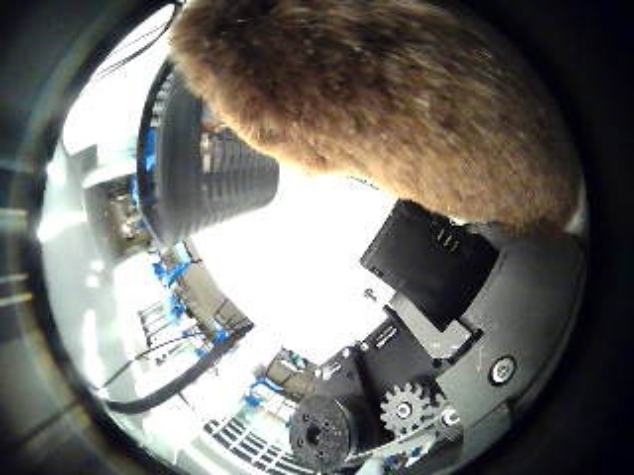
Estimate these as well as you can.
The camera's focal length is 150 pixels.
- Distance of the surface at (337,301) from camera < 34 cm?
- Yes.
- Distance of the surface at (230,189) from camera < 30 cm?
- Yes.
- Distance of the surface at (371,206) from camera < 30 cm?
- Yes.
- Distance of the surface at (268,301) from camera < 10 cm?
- No.
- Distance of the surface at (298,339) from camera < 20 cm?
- No.
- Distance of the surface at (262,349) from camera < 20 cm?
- No.
